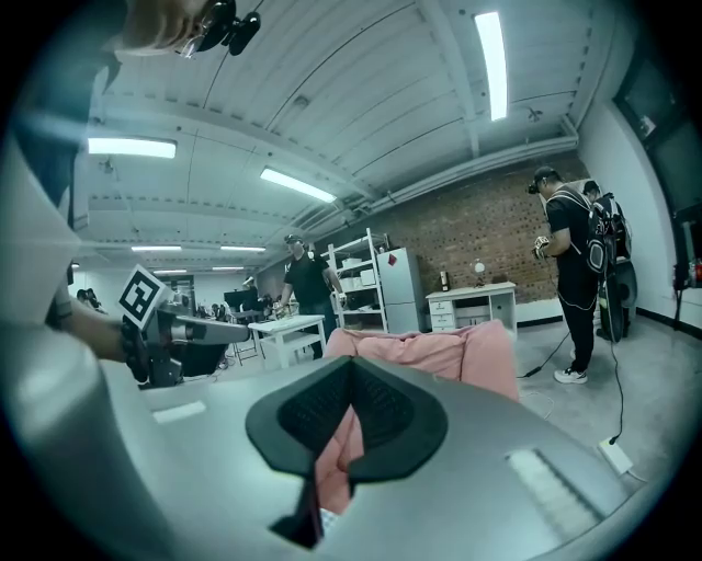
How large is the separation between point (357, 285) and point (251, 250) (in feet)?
11.723

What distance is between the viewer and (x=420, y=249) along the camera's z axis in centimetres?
294.1

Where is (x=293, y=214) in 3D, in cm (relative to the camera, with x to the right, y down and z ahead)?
(-146.5, -146.7, 365.0)

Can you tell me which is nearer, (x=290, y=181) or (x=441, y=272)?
(x=290, y=181)

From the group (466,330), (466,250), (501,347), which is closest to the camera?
(501,347)

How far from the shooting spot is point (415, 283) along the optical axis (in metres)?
2.572

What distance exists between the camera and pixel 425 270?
9.493ft

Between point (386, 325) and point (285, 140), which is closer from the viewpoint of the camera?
point (285, 140)

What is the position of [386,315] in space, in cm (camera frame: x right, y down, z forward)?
(52.4, 65.3, 271.3)

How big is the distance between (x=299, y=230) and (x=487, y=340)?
14.920 ft

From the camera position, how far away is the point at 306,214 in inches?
137.68

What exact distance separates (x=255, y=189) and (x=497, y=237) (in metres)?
4.134

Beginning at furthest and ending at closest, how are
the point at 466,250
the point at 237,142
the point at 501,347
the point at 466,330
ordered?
the point at 466,250 → the point at 237,142 → the point at 466,330 → the point at 501,347

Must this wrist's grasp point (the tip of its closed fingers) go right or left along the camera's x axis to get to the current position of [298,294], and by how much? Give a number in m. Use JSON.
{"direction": "left", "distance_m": 0.679}

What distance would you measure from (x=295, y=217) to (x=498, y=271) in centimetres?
425.6

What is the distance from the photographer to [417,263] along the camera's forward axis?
2.924m

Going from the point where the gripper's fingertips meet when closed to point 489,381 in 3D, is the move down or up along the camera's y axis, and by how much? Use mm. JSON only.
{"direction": "down", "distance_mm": 188}

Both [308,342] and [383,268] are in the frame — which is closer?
[308,342]

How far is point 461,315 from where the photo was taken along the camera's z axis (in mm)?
2409

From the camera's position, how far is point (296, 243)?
6.057ft

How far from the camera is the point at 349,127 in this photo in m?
1.655

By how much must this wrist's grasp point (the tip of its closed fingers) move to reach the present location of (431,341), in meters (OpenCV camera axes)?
(0.251, 0.157, 0.379)

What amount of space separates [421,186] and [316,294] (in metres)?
2.444

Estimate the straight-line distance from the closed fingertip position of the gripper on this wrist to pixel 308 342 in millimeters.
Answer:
1752

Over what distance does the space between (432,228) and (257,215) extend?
11.914 feet

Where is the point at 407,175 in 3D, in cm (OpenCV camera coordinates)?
(97.9, -189.3, 277.3)

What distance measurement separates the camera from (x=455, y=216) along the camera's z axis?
251.9cm
